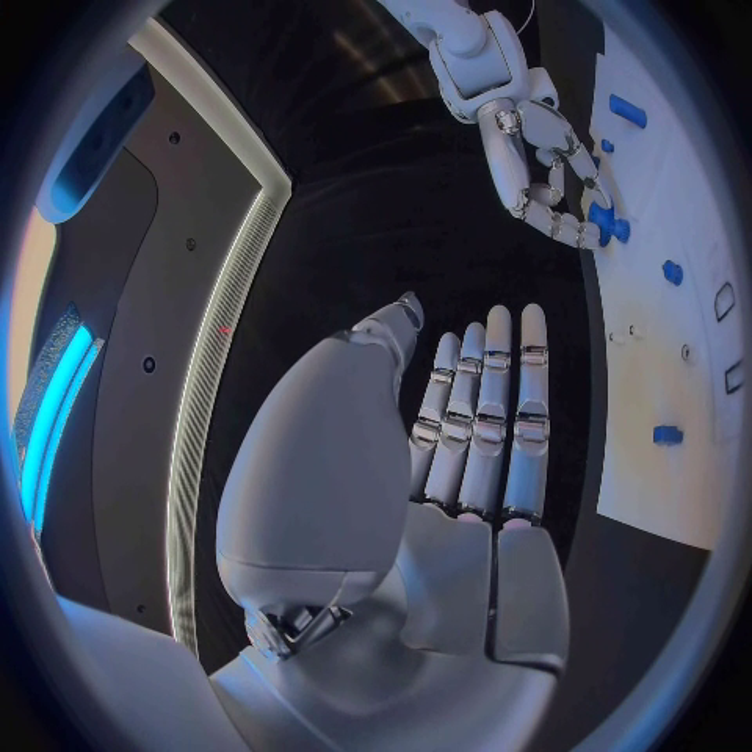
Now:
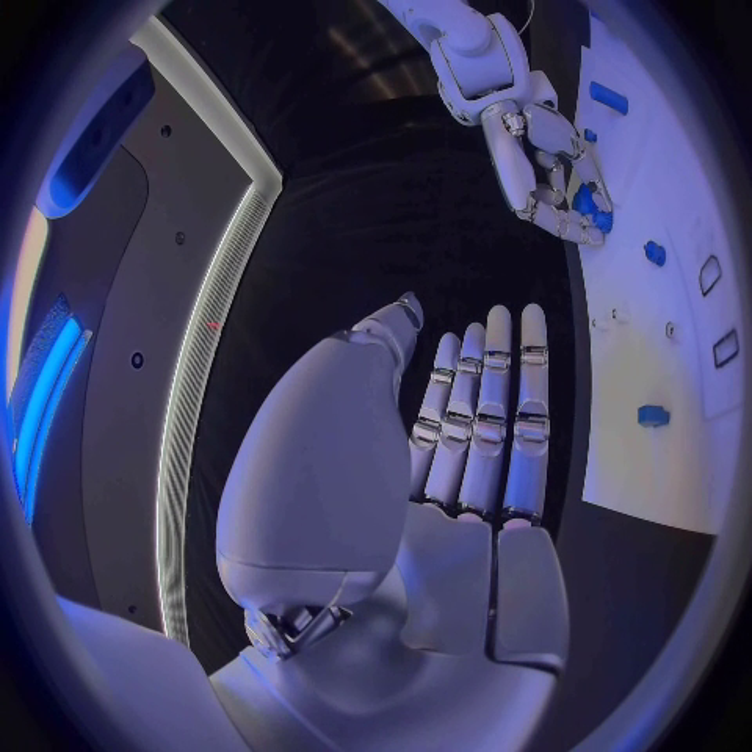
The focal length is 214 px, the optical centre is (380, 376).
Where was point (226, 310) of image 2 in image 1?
[237, 315]
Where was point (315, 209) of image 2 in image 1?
[325, 214]
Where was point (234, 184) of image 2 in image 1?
[243, 190]
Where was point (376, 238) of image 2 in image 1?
[386, 244]
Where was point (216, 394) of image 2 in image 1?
[228, 397]
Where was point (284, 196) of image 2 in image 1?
[294, 201]
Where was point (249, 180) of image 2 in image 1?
[259, 186]
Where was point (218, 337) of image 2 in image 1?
[229, 343]
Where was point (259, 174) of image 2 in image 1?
[268, 180]
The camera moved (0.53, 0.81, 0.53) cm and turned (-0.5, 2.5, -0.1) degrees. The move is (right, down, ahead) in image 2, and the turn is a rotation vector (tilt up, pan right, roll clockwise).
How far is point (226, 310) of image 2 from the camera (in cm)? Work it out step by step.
In image 1: (237, 315)
Lens distortion: too large to triangulate
Estimated depth ≈ 112.1 cm
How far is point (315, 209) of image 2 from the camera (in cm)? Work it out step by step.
In image 1: (325, 214)
Lens distortion: too large to triangulate
Estimated depth ≈ 101.7 cm
